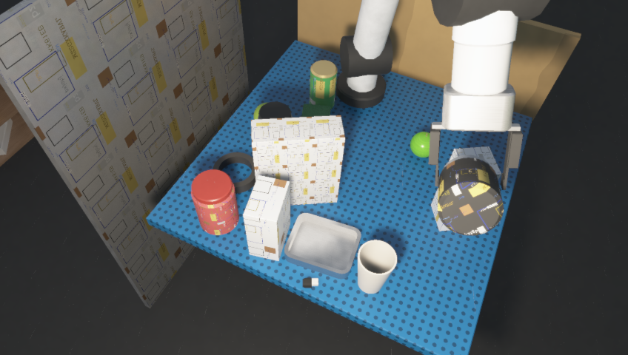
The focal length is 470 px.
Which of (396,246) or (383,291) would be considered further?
(396,246)

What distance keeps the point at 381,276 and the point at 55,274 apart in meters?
1.345

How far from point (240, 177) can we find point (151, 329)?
2.598ft

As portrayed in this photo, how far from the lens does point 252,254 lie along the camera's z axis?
3.155 ft

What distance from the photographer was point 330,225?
996 mm

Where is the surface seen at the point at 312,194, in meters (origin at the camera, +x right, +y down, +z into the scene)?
(-0.004, 0.036, 1.016)

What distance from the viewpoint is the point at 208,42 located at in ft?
4.368

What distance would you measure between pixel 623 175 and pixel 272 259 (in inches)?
70.96

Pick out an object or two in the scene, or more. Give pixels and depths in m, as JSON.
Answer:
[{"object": "plug", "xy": [309, 282], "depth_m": 0.913}, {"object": "jar", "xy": [469, 196], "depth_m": 0.653}, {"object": "box", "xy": [301, 155], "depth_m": 0.909}, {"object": "tray", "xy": [322, 245], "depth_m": 0.980}]

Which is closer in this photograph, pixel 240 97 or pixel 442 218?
pixel 442 218

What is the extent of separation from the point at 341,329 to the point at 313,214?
0.735 m

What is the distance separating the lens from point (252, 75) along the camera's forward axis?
7.725 ft

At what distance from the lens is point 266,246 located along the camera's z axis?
3.017ft

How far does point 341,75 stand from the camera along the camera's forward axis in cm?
126.0

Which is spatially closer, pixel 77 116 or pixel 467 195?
pixel 467 195

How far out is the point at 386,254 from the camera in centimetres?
88.5

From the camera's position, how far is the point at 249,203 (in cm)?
85.9

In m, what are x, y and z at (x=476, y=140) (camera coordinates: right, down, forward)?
(0.409, -0.092, 1.180)
